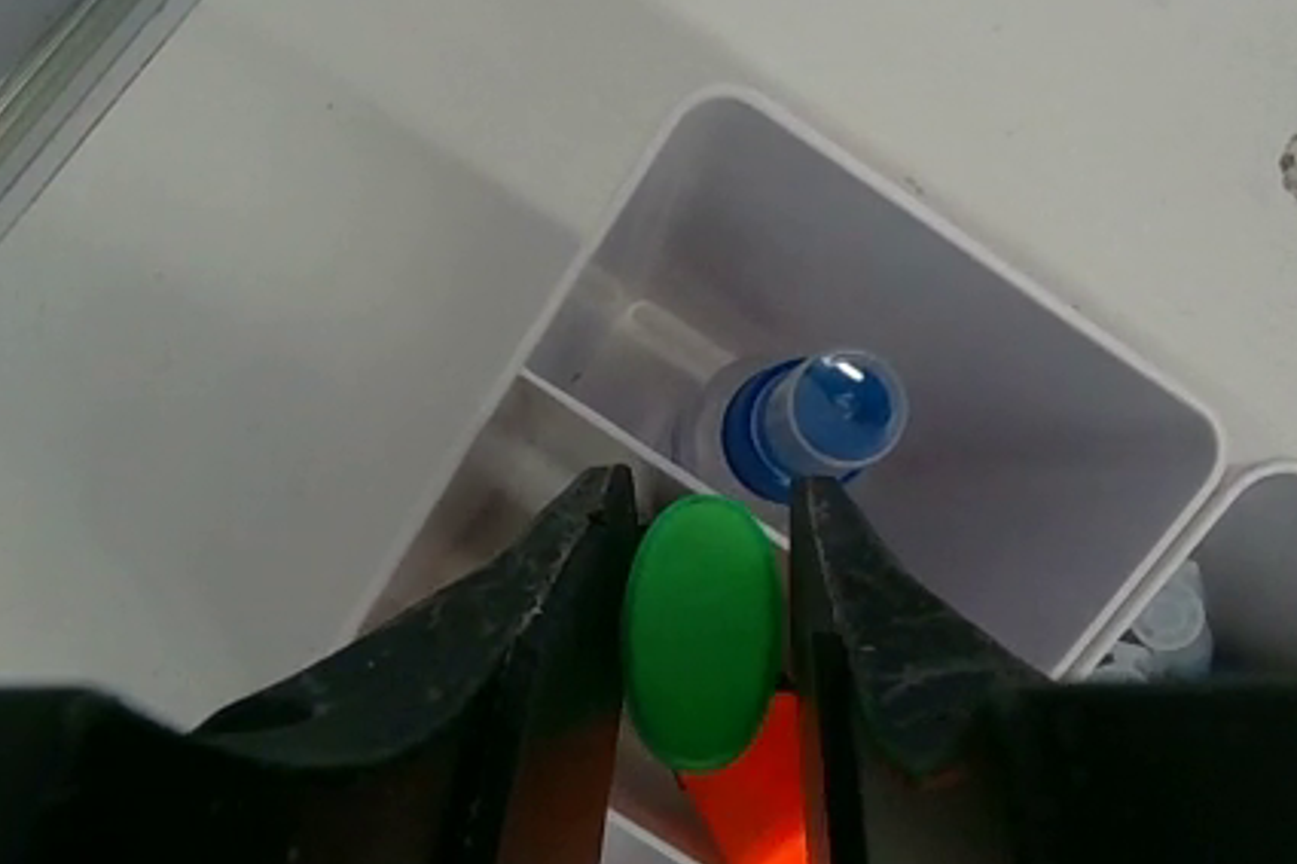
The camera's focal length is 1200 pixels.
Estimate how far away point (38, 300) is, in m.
0.27
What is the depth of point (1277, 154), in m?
0.34
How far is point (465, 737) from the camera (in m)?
0.07
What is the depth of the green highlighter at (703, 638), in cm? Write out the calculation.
Real size ≈ 2.8 cm
Opposite edges: (703, 499), (703, 770)
Apparent size = 770 - 499 = 271 px
Depth = focal length · real size / apparent size = 1200 · 2.8 / 271 = 12.4 cm
